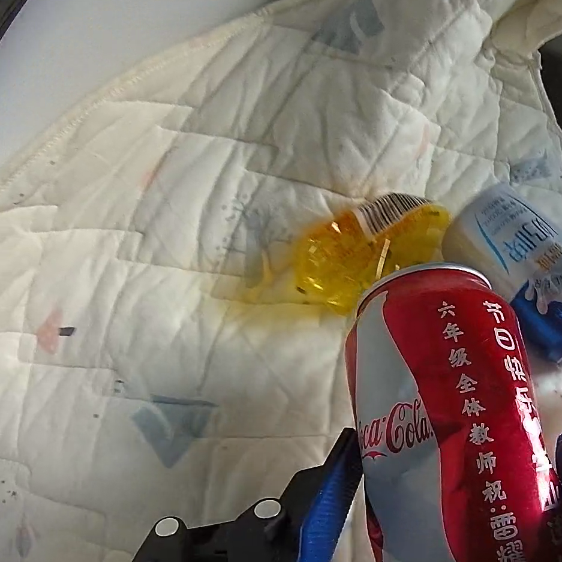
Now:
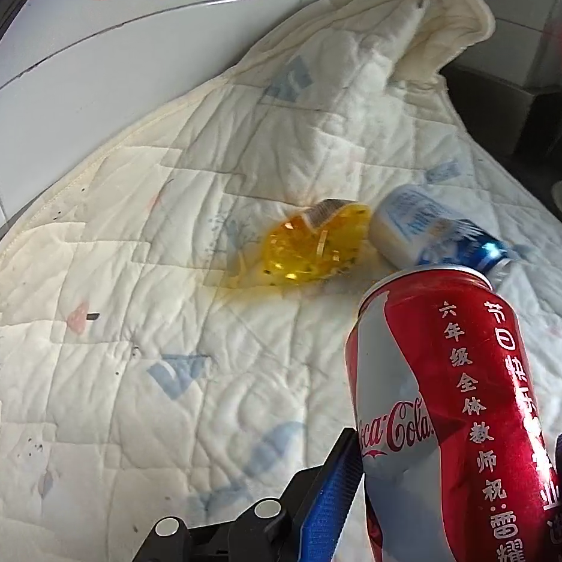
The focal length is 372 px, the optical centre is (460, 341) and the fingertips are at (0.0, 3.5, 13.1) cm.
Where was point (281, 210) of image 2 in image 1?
[325, 201]
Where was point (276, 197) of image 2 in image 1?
[319, 182]
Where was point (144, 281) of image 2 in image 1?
[132, 286]
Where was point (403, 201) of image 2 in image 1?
[499, 209]
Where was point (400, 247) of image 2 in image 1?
[493, 274]
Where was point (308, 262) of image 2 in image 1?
[360, 284]
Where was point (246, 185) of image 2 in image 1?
[277, 161]
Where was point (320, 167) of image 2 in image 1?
[385, 146]
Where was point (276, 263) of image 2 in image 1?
[314, 282]
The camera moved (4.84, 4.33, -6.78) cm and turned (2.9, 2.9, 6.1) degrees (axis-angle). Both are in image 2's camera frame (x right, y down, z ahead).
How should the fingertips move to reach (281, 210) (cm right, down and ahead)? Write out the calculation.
Match in image 1: (325, 201)
Lens distortion: too large to triangulate
Depth by eye ≈ 26.1 cm
Right of the camera ≈ -14.4 cm
Down from the camera ≈ -10.5 cm
From the fingertips = (right, down, depth) - fingertips = (-14.4, -10.5, 26.1) - (0.0, 3.5, 13.1) = (-14.4, -14.0, 13.0) cm
Between the fingers? no
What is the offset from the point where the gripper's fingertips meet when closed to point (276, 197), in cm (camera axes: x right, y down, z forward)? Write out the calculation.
Match in image 1: (319, 182)
Lens distortion: too large to triangulate
Depth by eye ≈ 25.6 cm
Right of the camera ≈ -14.8 cm
Down from the camera ≈ -11.5 cm
From the fingertips = (right, down, depth) - fingertips = (-14.8, -11.5, 25.6) - (0.0, 3.5, 13.1) = (-14.8, -15.0, 12.5) cm
Between the fingers? no
